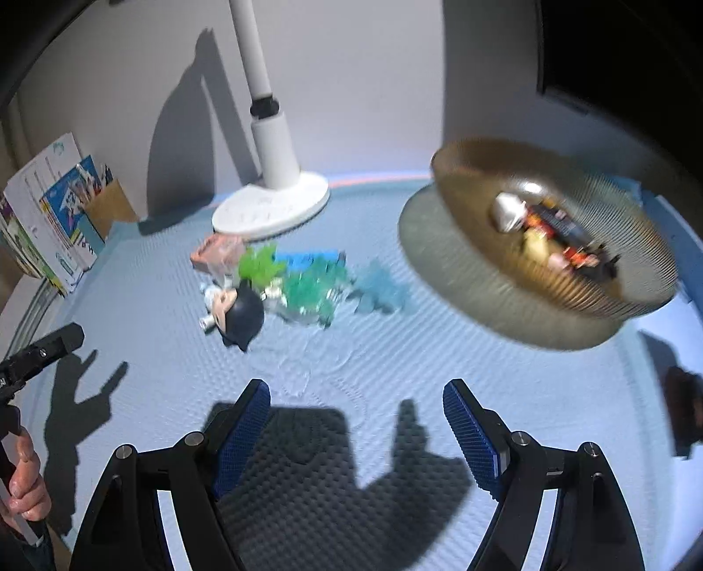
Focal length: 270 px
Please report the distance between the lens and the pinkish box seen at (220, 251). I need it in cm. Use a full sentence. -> The camera is separated from the pinkish box seen at (220, 251) by 24.1 centimetres.
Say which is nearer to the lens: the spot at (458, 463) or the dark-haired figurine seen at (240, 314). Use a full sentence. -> Between the spot at (458, 463) and the dark-haired figurine seen at (240, 314), the one more in the foreground is the spot at (458, 463).
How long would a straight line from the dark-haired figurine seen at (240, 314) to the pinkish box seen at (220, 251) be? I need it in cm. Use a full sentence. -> The distance of the dark-haired figurine seen at (240, 314) from the pinkish box seen at (220, 251) is about 10.7 centimetres.
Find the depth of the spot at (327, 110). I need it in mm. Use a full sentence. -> In camera coordinates, the spot at (327, 110) has a depth of 296 millimetres.
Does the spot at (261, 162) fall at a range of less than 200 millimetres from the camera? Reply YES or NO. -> NO.
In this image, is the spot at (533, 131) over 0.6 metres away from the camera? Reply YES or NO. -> NO.
